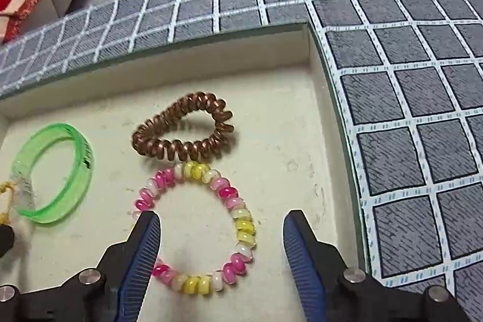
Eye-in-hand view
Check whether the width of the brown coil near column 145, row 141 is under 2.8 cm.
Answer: Nope
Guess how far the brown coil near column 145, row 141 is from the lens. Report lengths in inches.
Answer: Looks like 6.9 in.
